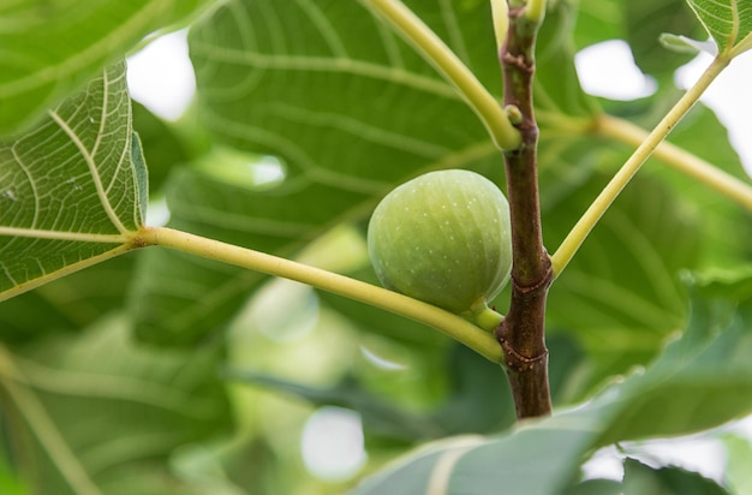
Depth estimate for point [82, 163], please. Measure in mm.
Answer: 392 mm
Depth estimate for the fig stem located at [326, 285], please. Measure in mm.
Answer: 371 mm
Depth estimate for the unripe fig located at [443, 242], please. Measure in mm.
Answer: 371 mm
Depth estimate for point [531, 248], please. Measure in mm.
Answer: 359 mm
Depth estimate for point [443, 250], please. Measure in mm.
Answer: 371 mm
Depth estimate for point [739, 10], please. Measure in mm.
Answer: 389 mm
